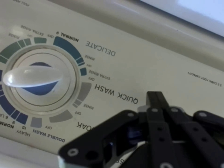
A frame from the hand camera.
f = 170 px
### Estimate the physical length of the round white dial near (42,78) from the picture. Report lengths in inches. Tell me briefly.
Along its longest axis, the round white dial near (42,78) measures 1.9 in.

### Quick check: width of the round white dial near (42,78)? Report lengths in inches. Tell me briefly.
The span of the round white dial near (42,78) from edge to edge is 0.7 in.

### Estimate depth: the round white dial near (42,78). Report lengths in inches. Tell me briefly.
From the viewpoint of this photo, the round white dial near (42,78) is 5.6 in away.

